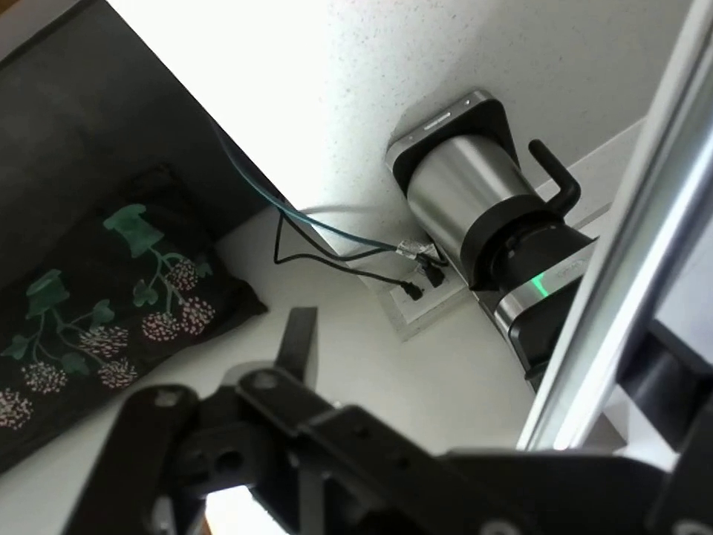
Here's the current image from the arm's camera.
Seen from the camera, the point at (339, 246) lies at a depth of 84 cm.
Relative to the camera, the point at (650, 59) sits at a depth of 82 cm.
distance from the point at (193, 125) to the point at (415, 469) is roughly 105 cm
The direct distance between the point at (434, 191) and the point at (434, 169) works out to 3 cm.
